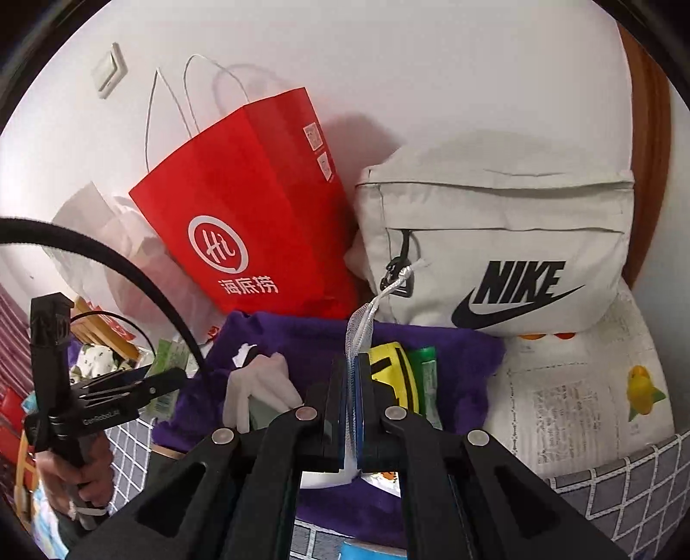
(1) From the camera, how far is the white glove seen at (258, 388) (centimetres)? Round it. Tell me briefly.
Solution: Approximately 24 cm.
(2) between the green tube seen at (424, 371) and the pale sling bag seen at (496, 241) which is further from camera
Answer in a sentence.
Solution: The green tube is the more distant one.
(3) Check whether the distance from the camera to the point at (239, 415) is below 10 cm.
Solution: no
